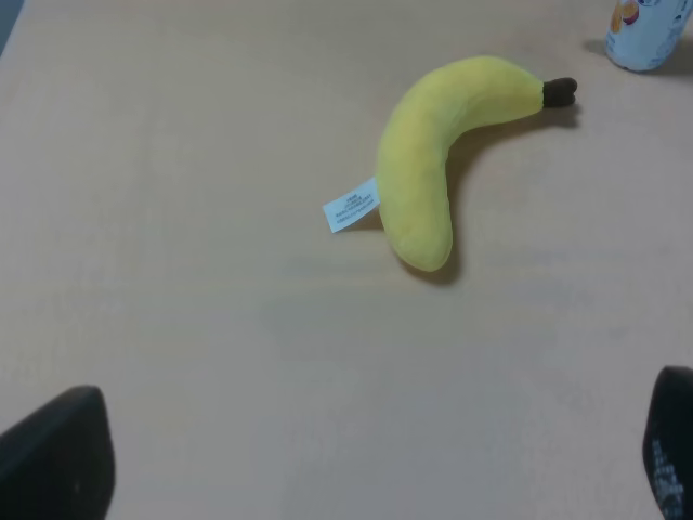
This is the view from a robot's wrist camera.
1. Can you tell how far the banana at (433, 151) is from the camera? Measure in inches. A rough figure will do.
about 16in
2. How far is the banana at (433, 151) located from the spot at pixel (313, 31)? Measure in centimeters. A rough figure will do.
about 19cm
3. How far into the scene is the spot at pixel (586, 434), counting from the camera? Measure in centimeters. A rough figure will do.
about 36cm
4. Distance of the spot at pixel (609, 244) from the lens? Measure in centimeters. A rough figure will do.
about 43cm
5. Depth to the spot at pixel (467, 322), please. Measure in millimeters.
about 394mm
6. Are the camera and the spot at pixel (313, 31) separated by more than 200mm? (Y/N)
Y
